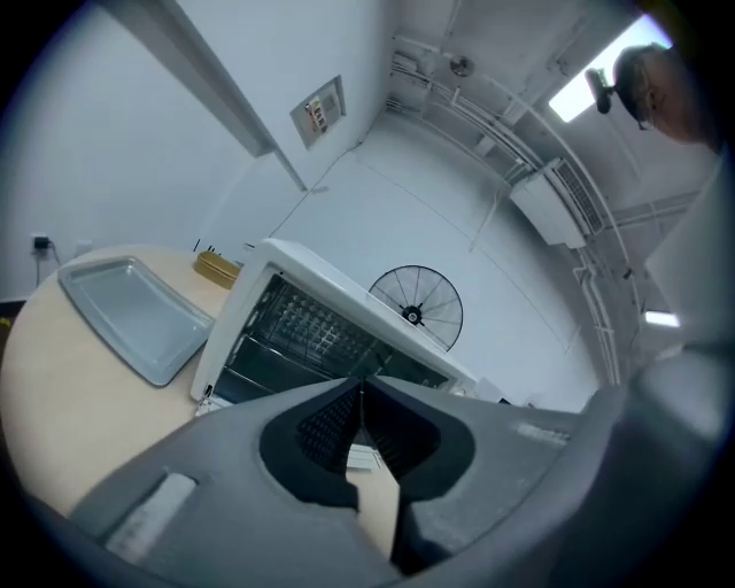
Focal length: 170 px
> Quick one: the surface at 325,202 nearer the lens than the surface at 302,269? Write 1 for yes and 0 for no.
0
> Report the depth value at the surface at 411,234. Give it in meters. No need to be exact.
1.7
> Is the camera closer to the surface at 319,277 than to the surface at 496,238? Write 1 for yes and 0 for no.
1
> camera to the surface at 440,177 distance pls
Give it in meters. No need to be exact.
1.7
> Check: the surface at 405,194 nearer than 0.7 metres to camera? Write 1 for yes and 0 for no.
0
